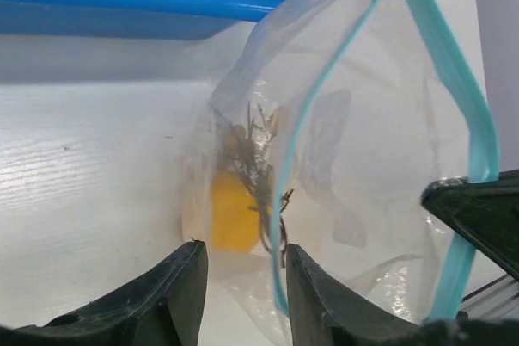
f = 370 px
**Question:** Would the gripper have to move left or right to meet the rigid blue plastic tub seen at column 146, row 18?
**Answer:** left

**Question:** How much more forward travel do the fingers need to be level with the rigid blue plastic tub seen at column 146, row 18?
**Answer:** 217 mm

